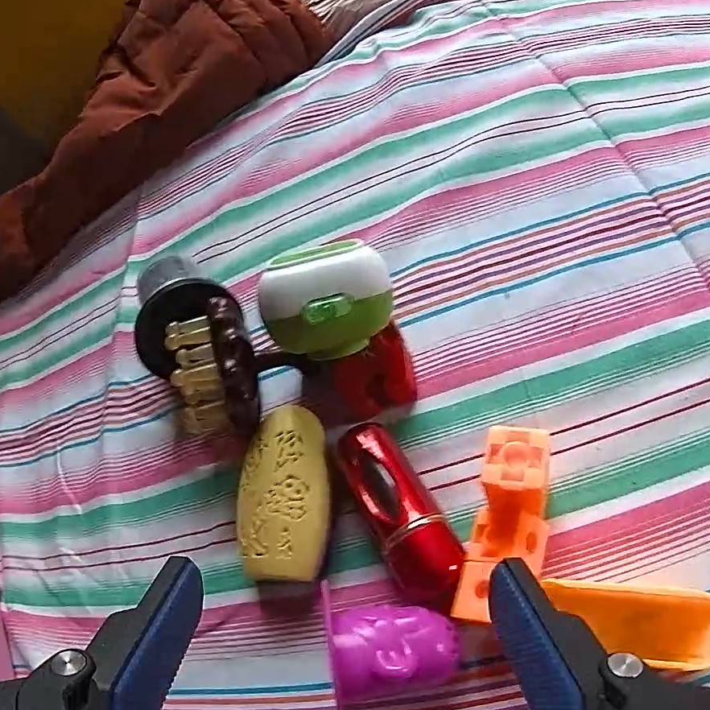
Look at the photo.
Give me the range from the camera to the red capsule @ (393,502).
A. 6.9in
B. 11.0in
A

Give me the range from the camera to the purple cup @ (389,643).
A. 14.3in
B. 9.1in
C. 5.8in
C

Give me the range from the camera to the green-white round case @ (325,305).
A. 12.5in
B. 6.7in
B

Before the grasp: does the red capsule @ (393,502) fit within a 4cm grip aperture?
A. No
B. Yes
B

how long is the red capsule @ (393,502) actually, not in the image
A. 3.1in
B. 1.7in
A

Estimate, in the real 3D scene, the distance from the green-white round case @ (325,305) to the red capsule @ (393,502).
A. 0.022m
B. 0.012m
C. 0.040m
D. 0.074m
D

